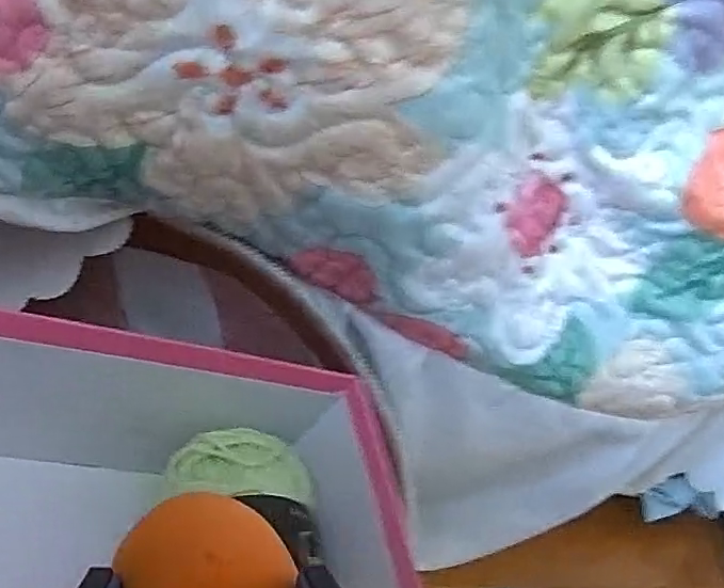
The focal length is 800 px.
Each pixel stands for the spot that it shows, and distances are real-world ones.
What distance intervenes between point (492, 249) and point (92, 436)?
0.677ft

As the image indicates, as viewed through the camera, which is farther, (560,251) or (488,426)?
(488,426)

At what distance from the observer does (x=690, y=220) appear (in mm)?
358

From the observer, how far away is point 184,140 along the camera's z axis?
0.289 meters

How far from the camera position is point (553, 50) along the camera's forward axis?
0.310 meters

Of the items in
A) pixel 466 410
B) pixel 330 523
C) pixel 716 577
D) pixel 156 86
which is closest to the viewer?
pixel 156 86

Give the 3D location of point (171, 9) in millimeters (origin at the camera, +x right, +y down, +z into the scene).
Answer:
(-60, -97, 249)

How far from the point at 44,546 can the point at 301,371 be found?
14.8 centimetres

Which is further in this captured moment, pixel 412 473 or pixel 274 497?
pixel 412 473

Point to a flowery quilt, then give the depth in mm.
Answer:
(197,14), 251 mm

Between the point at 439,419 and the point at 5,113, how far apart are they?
0.263m

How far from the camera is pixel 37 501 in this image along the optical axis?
35.3 centimetres

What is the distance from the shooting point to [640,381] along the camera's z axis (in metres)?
0.411

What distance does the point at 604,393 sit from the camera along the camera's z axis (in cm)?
41.3

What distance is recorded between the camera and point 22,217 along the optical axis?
327 mm

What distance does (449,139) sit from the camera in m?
0.296

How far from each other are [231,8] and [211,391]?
0.176 metres

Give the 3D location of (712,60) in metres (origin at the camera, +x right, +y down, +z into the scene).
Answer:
(0.160, -0.106, 0.321)
